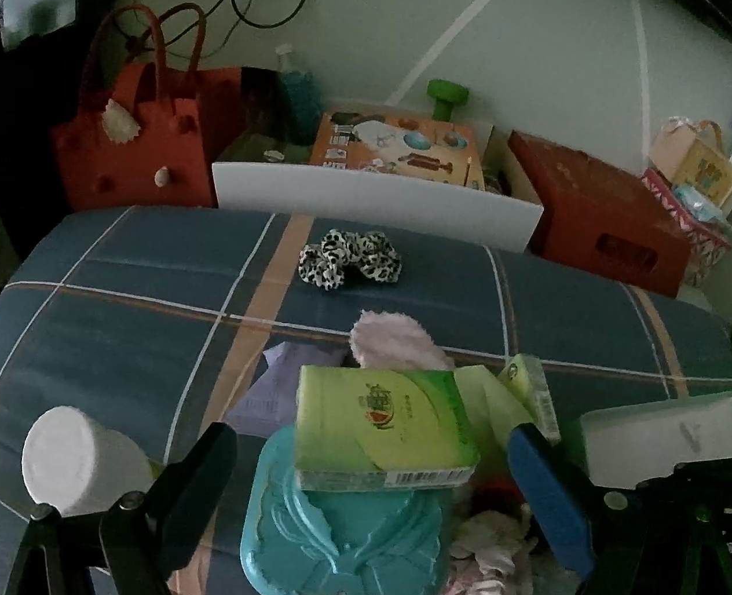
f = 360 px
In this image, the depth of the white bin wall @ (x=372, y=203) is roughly 40.3 cm.
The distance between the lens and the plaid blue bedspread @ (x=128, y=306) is 26.5 cm.
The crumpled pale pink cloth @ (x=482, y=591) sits 11.1 cm from the camera.
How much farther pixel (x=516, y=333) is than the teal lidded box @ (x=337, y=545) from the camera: 18.9 cm.
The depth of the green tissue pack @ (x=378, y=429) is 11.6 cm.
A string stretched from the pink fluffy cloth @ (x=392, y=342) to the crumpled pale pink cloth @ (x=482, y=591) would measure 16.4 cm.
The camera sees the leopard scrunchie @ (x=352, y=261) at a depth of 29.2 cm.
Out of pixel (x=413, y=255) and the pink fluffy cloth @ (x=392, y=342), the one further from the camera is pixel (x=413, y=255).
